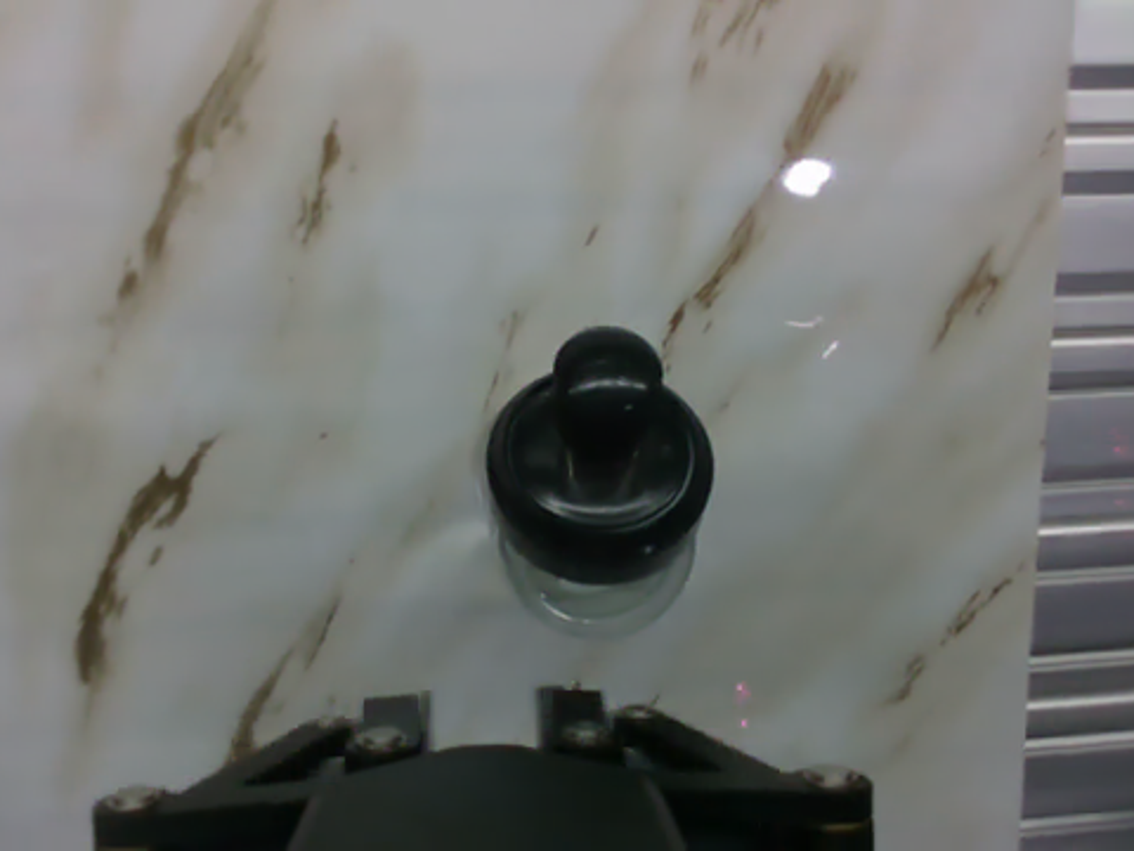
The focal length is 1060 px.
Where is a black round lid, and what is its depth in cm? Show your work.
Location: (598, 450)
Endpoints: (523, 391), (682, 543)
Size in pixels = √((682 − 523)² + (543 − 391)²) = 220 px
Real size ≈ 6.2 cm
Distance from the camera = focal length × real size / size in pixels = 1060 × 6.2 / 220 = 29.9 cm
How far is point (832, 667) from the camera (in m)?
0.451
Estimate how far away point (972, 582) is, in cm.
44.9
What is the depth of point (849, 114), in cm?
40.2
